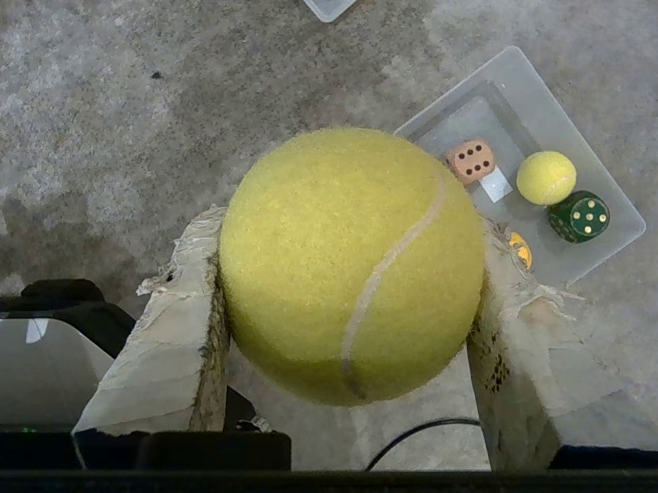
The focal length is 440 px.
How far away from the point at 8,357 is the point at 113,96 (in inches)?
15.18

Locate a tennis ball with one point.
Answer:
(345, 260)

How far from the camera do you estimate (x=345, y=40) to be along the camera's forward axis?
58.4cm

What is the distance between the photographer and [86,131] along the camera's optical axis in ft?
1.921

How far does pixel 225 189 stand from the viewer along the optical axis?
592 mm

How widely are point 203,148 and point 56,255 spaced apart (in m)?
0.258

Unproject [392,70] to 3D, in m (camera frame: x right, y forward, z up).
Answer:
(0.082, 0.587, 0.233)

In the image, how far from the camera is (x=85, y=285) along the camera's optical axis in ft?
1.803

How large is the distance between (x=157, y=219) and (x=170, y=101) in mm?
162

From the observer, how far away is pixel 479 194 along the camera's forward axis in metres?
0.592

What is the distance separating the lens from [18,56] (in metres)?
0.580

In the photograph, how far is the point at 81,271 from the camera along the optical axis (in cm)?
59.5

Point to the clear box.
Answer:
(613,247)

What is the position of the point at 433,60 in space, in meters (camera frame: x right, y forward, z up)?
(0.136, 0.587, 0.246)

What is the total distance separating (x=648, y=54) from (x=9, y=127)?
86.8 cm

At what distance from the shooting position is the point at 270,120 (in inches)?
23.13
